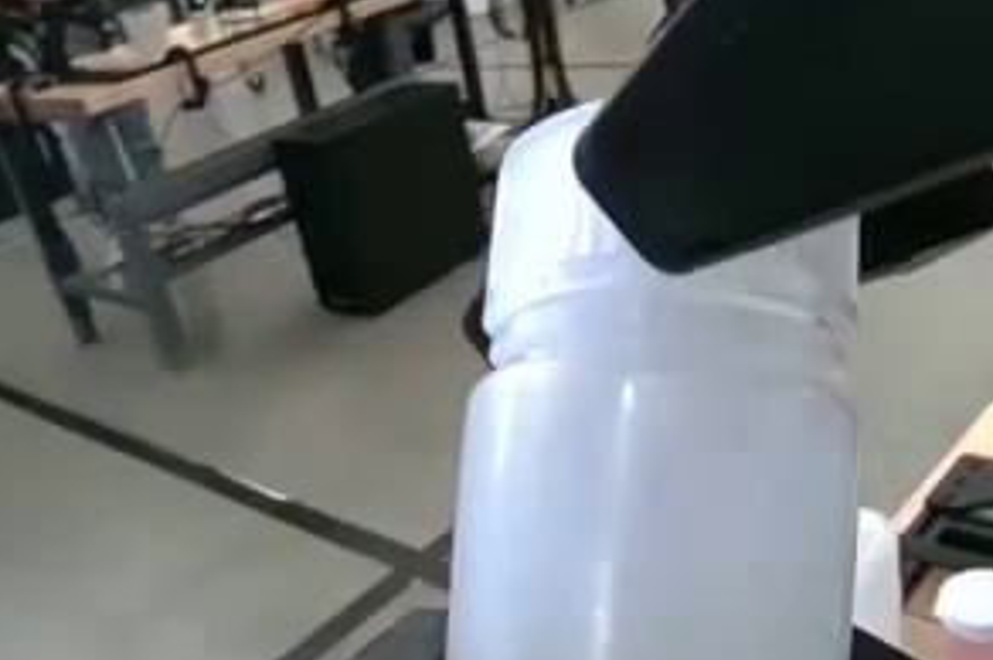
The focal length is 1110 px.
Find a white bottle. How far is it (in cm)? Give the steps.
Pixel: (654, 501)
Edge pixels: (461, 508), (854, 537)
Size in pixels = √((854 − 461)² + (537 − 508)²) = 394 px
Actual size ≈ 3.3 cm
Depth = focal length × actual size / size in pixels = 1110 × 3.3 / 394 = 9.3 cm
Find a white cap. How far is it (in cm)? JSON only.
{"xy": [987, 603], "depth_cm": 32.8}
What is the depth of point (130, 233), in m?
3.215
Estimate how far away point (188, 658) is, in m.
2.095
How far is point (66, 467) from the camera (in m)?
2.875
